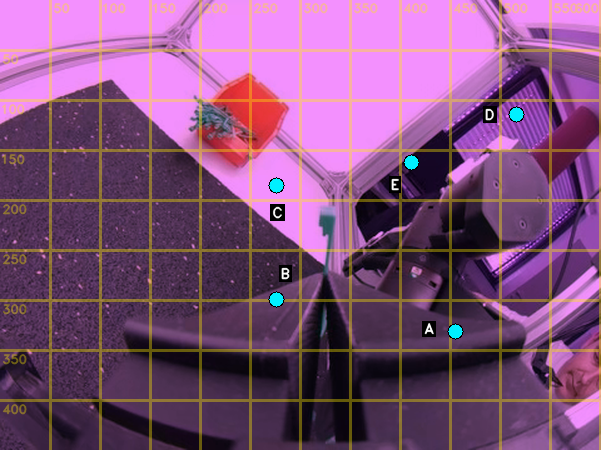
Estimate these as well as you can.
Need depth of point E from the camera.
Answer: 1864 mm.
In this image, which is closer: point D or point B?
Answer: Point B.
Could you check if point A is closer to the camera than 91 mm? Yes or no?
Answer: Yes.
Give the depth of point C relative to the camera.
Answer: 660 mm.
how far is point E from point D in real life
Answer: 1432 mm.
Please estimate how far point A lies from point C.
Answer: 632 mm.
